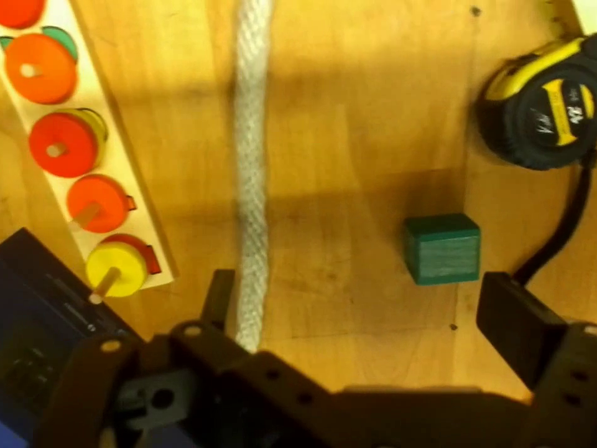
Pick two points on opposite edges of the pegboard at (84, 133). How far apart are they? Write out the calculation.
Physical size: about 5.0 cm
Edges: (32, 156), (116, 120)
Size in pixels = sqrt((116 - 32)^2 + (156 - 120)^2) = 91 px
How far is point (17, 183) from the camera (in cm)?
29.5
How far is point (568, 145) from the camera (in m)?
0.248
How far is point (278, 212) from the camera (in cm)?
29.9
